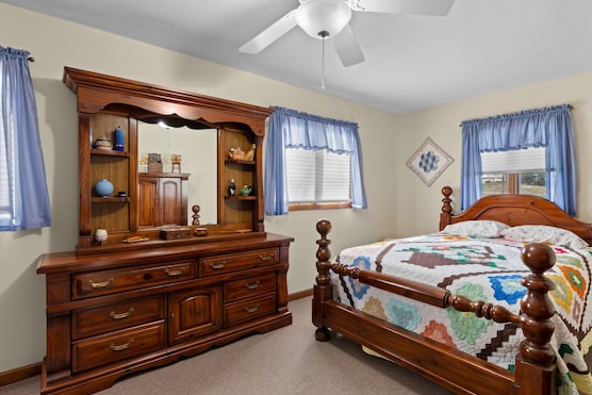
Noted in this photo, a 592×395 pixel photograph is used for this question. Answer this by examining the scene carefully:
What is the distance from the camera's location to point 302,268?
3.86 m

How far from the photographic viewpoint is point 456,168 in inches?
168

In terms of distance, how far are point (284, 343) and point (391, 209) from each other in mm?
2914

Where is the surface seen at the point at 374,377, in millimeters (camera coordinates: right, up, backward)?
(546, -1248, -2230)

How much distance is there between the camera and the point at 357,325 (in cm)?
244

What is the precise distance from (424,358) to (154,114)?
106 inches

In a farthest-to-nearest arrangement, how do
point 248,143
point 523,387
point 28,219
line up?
1. point 248,143
2. point 28,219
3. point 523,387

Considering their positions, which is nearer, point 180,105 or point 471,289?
point 471,289

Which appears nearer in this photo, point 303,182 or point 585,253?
point 585,253

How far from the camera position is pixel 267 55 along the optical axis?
9.74 feet

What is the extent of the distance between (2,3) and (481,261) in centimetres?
375

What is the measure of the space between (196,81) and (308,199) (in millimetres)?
1792

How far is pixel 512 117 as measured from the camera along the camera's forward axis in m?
3.66

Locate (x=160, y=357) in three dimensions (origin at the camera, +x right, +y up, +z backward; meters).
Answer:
(-0.97, -1.15, -2.37)

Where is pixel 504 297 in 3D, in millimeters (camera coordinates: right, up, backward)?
(1135, -544, -1720)

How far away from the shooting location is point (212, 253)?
8.66ft

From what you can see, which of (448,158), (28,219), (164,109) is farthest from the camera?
(448,158)

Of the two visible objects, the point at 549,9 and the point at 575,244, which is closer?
the point at 549,9

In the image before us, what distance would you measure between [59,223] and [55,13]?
1501mm

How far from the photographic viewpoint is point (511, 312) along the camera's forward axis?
5.33ft

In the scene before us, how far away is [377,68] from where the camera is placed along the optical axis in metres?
3.22

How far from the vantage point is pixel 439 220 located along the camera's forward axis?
4.44 meters

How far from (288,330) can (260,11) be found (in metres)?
2.63
